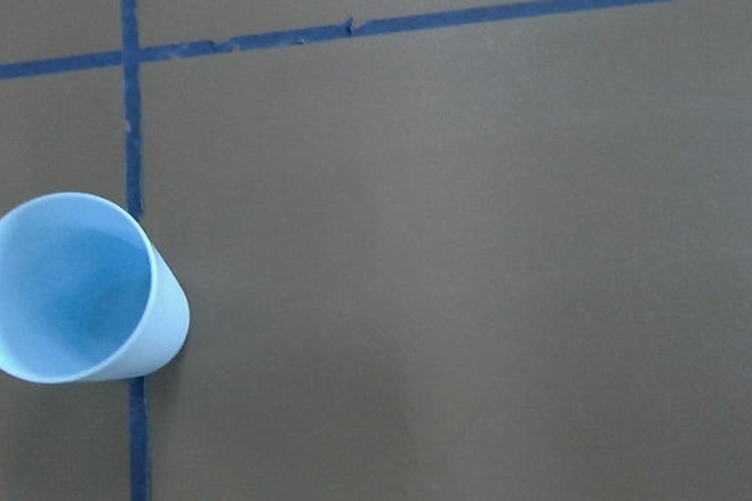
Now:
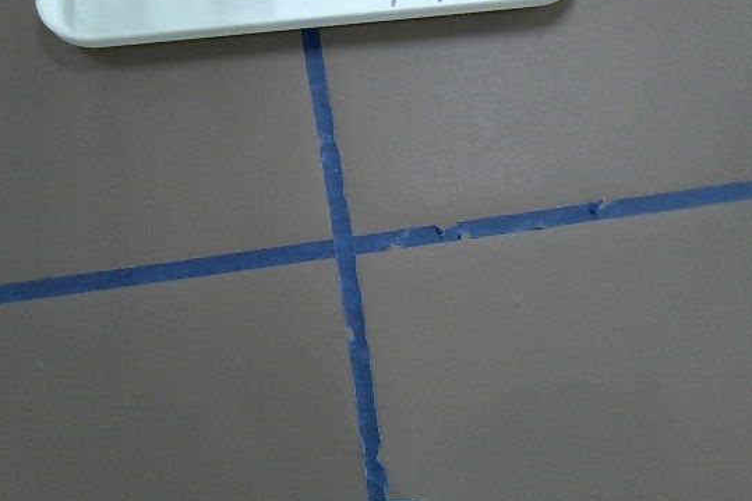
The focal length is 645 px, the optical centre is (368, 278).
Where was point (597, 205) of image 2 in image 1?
[352, 24]
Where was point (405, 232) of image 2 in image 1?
[184, 45]
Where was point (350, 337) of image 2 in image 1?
[127, 128]
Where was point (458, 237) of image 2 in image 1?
[229, 50]
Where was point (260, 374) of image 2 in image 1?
[49, 156]
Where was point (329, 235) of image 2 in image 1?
[119, 46]
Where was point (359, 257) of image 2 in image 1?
[142, 65]
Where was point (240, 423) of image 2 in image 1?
[29, 194]
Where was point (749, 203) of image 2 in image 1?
[486, 24]
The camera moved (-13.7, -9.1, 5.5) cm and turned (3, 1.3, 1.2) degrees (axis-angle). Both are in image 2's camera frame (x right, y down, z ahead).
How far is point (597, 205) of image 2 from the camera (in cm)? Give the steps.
Same point in image 1: (352, 24)
Lens distortion: small
Without the rotation = (352, 24) rotated by (-3, -1.3, -1.2) degrees = (333, 63)
Parallax in x = 333 - 597 = -264 px
Pixels from centre = 333 - 368 = -35 px
Depth = (focal length * move right - pixels from centre * move ahead) / parallax = (645 * (-13.7) - (-35) * 5.5) / (-264) = (-8836.5 - (-192.5)) / (-264) = -8644 / (-264) = 32.7 cm
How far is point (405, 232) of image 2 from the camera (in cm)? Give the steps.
Same point in image 1: (184, 45)
Lens distortion: small
Without the rotation = (184, 45) rotated by (-3, -1.3, -1.2) degrees = (167, 85)
Parallax in x = 167 - 405 = -238 px
Pixels from centre = 167 - 368 = -201 px
Depth = (focal length * move right - pixels from centre * move ahead) / parallax = (645 * (-13.7) - (-201) * 5.5) / (-238) = (-8836.5 - (-1105.5)) / (-238) = -7731 / (-238) = 32.5 cm
